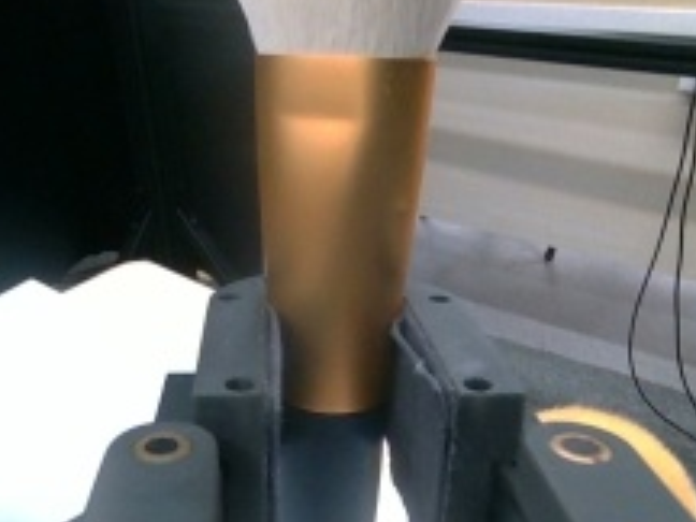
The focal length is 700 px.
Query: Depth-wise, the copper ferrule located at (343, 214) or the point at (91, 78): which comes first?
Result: the copper ferrule located at (343, 214)
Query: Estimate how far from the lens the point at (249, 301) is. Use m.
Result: 0.087 m
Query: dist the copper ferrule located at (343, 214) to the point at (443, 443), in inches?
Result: 1.0 in
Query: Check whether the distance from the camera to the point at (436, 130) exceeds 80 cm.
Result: yes
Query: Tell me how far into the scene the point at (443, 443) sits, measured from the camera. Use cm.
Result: 7.4 cm
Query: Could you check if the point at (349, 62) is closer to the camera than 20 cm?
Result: yes
